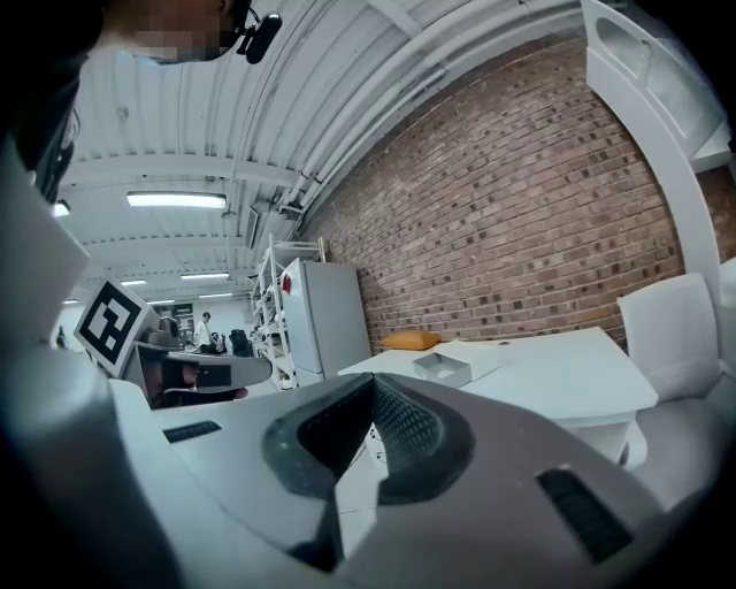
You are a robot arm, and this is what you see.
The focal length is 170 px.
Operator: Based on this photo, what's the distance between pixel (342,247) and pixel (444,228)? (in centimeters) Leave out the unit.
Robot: 113.9
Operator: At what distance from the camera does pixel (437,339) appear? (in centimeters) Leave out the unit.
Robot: 104.6
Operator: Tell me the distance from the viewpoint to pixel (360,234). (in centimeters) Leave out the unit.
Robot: 160.1
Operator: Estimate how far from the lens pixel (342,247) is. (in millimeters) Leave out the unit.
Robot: 1838
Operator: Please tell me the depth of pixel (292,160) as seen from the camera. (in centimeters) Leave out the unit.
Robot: 169.1
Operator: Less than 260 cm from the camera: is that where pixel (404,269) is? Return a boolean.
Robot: true
